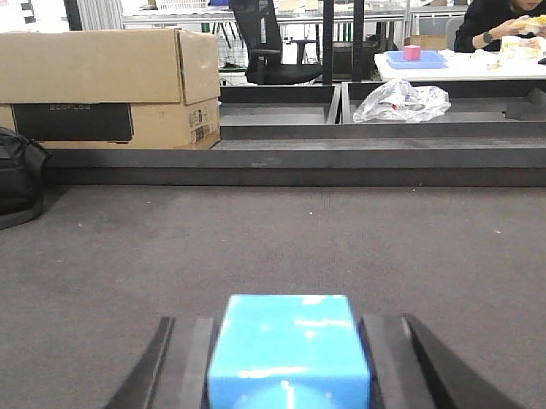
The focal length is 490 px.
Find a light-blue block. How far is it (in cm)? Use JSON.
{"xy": [289, 376], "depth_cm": 8.8}
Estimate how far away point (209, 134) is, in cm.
115.7
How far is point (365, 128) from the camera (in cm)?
117.1
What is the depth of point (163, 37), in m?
0.922
